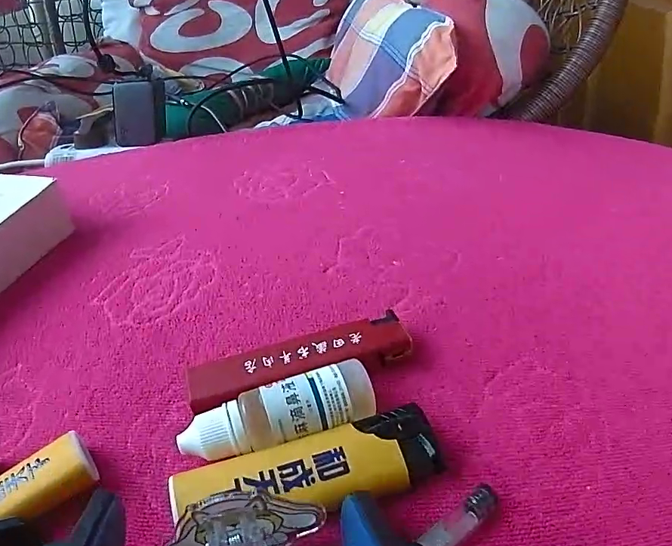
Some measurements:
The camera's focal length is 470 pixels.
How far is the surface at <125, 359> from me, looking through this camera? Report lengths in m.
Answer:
Roughly 0.174 m.
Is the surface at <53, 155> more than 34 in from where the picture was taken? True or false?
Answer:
False.
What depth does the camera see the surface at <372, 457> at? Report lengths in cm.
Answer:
Roughly 12.0 cm.
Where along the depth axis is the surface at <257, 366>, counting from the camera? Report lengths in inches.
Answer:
Roughly 6.0 in.
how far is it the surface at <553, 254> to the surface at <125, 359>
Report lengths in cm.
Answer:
Roughly 20.4 cm.
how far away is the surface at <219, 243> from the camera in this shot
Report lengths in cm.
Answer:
Roughly 23.6 cm.
